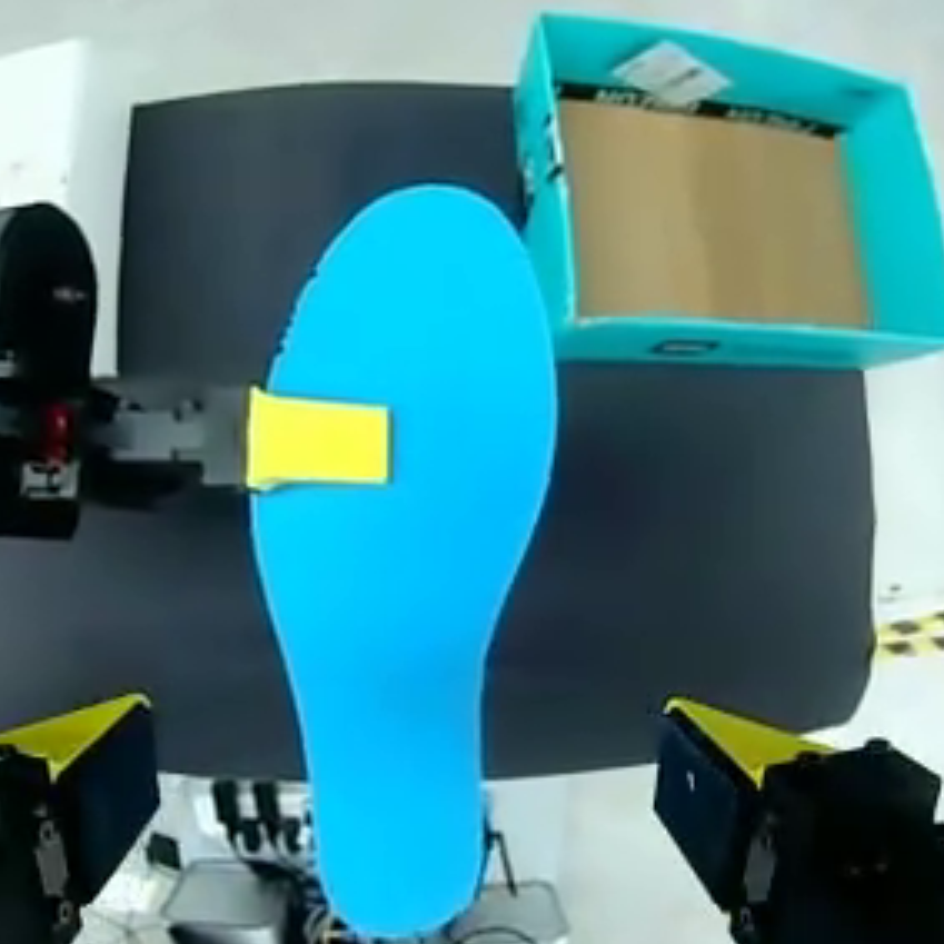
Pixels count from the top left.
The camera is separated from the insole by 209 millimetres.
To fit around the insole, the fingers should spread 79 millimetres.
From the lens, the shoebox is about 661 millimetres away.
